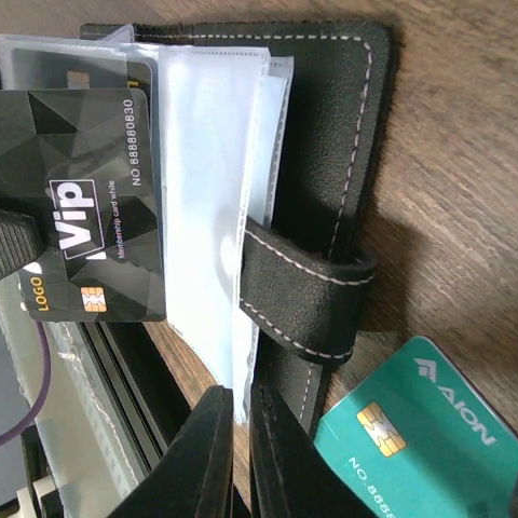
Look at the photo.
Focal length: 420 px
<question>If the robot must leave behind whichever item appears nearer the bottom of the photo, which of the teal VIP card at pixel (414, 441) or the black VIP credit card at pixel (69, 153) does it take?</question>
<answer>the black VIP credit card</answer>
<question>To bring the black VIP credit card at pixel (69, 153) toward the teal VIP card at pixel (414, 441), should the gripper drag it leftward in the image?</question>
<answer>no</answer>
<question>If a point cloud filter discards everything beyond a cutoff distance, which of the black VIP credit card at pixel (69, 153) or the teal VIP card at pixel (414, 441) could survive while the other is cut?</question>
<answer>the teal VIP card</answer>
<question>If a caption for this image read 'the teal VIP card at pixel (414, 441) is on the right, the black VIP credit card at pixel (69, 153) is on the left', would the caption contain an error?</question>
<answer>no</answer>
